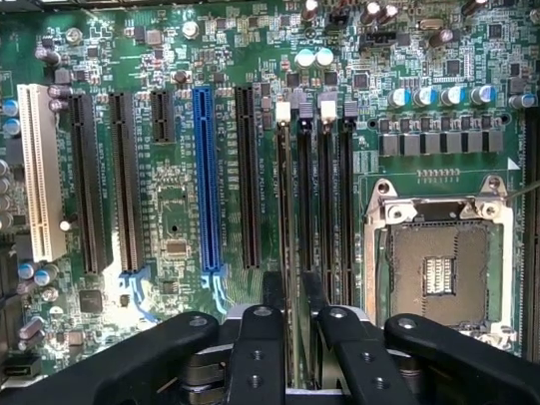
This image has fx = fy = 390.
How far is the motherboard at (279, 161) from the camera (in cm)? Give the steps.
Physical span ≈ 26.5 cm
Endpoints: (10, 174), (524, 151)
Span in pixels = √((524 - 10)² + (174 - 151)²) = 515 px
Depth = focal length × physical span / span in pixels = 390 × 26.5 / 515 = 20.1 cm
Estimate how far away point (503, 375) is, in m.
0.078
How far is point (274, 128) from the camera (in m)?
0.199
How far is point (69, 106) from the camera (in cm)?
19.1
